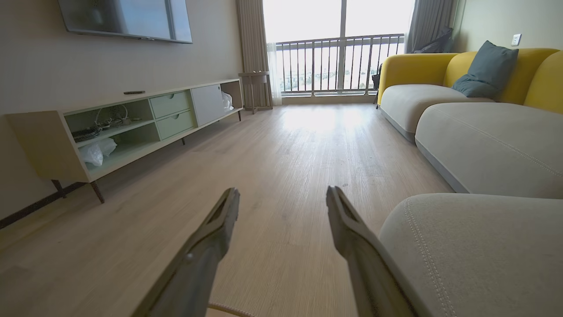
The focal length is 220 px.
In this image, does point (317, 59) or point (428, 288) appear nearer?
point (428, 288)

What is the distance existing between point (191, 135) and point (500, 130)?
2.251 m

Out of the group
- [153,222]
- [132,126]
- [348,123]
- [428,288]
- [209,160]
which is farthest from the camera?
[348,123]

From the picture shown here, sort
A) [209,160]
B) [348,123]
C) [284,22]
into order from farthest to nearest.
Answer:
[284,22]
[348,123]
[209,160]

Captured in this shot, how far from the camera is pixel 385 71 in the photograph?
95.16 inches

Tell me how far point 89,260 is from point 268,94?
111.85 inches

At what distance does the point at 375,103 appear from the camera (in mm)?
3084

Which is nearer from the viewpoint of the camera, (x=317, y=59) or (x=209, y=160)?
(x=209, y=160)

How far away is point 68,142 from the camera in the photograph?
3.052ft

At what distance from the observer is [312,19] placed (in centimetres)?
313.4

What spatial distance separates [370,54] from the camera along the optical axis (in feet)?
10.329

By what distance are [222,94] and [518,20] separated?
250.5 centimetres

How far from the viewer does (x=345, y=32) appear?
3.107 meters

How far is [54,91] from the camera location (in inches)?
43.84

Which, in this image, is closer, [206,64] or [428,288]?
[428,288]

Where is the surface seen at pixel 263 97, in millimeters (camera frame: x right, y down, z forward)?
(-266, -911, 3257)

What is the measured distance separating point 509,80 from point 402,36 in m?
2.135

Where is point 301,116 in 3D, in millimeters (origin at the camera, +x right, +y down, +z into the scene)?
(255, -515, 2670)

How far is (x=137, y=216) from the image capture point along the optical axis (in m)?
1.011

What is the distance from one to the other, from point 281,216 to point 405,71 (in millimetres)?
2230

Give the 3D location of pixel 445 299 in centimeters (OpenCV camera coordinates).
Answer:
(21.1, 18.1, 27.2)

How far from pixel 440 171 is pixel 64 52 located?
6.903 feet

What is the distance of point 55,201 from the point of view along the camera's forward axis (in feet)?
3.917
